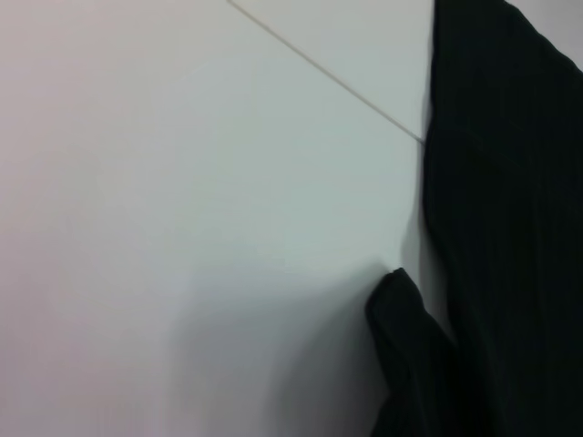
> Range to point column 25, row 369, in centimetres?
18 centimetres.
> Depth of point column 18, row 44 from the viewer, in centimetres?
Looks like 23 centimetres.
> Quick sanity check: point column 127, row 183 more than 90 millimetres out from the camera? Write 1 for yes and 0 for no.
1
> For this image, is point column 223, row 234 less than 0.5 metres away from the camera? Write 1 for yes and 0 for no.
1
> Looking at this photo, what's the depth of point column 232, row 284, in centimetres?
Somewhere near 24 centimetres.
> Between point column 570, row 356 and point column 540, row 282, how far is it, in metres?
Approximately 0.05 metres.
